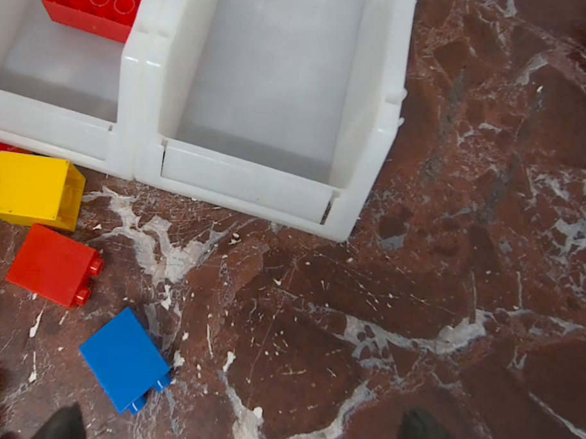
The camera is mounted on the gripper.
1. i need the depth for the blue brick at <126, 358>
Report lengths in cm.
roughly 22.6 centimetres
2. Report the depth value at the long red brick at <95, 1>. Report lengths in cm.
roughly 27.6 centimetres
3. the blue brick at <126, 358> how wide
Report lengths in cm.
roughly 3.2 centimetres
